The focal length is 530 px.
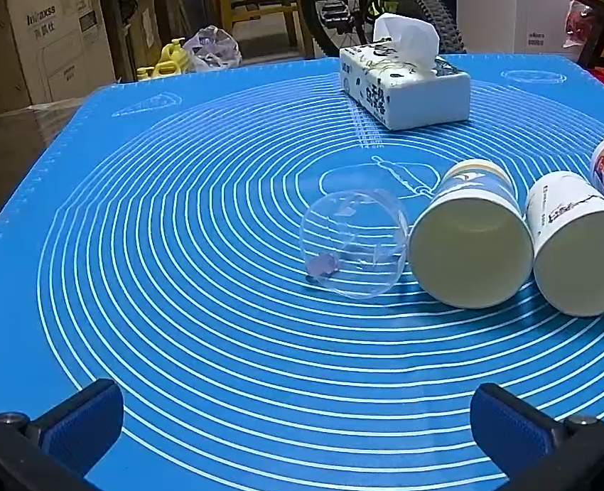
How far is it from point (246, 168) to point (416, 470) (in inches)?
12.28

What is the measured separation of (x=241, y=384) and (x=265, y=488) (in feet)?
0.21

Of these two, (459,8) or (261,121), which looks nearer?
(261,121)

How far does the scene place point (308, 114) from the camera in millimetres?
548

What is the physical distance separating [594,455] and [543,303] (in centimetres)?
24.0

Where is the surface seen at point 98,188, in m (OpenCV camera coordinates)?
(-0.187, -0.053, 0.461)

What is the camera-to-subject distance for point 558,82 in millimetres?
602

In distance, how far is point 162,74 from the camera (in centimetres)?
157.4

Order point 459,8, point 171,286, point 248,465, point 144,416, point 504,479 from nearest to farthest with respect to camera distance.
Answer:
point 504,479 < point 248,465 < point 144,416 < point 171,286 < point 459,8

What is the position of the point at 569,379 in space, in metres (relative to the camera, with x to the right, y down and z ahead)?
(0.141, 0.070, 0.248)

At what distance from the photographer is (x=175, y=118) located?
57.7 cm

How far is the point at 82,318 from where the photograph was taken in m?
0.32

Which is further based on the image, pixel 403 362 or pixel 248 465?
pixel 403 362

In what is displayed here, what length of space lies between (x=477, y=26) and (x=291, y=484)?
6.382 ft

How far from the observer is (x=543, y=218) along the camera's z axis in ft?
0.93

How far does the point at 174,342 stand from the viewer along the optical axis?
298mm

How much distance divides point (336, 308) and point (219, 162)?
0.22 meters

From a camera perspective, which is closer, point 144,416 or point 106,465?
point 106,465

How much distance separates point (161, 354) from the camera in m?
0.29

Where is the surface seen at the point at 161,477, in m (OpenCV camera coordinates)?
(-0.066, 0.108, 0.226)

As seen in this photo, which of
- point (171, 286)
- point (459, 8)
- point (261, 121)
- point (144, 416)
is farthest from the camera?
point (459, 8)

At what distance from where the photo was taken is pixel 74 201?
17.52 inches

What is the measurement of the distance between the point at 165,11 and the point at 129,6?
50.1 centimetres
